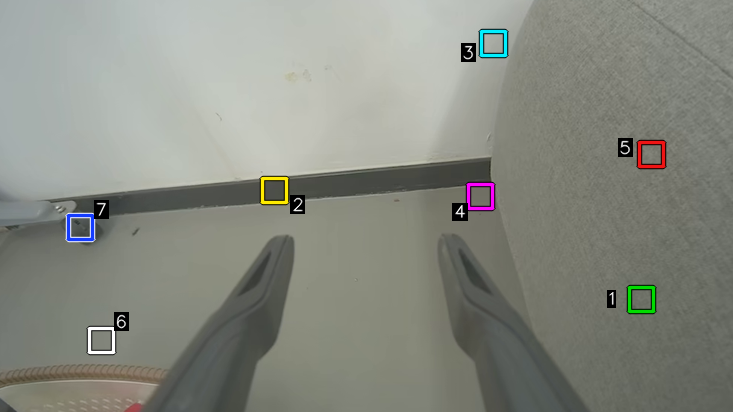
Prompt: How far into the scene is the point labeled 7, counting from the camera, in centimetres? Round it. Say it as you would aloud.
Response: sixty-three centimetres

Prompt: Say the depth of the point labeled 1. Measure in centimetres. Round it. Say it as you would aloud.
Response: fourteen centimetres

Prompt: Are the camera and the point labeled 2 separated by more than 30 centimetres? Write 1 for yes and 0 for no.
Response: 1

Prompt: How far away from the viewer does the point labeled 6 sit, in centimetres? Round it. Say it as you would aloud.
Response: fifty centimetres

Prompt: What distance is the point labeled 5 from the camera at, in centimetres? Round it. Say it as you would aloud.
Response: fifteen centimetres

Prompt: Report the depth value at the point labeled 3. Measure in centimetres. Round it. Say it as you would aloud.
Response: forty-one centimetres

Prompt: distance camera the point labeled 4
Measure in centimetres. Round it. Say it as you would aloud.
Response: fifty-five centimetres

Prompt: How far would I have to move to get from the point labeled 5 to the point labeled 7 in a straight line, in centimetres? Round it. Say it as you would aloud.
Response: seventy-eight centimetres

